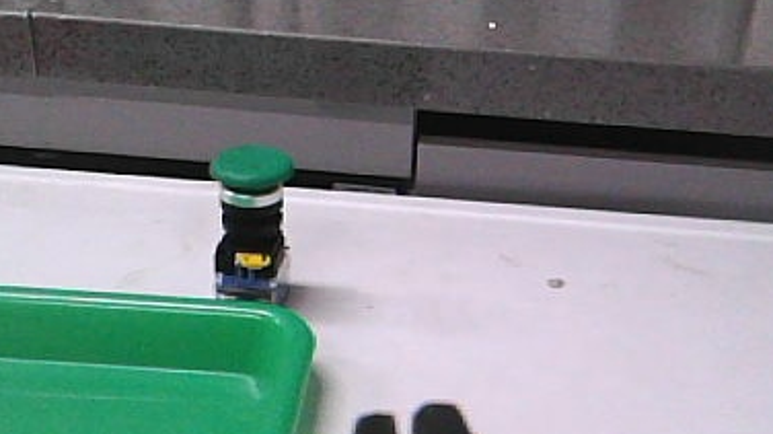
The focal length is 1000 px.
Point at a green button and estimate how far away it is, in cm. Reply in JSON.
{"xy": [245, 167], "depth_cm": 45.4}
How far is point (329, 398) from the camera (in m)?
0.43
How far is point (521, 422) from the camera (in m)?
0.42
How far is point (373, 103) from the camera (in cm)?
58.3
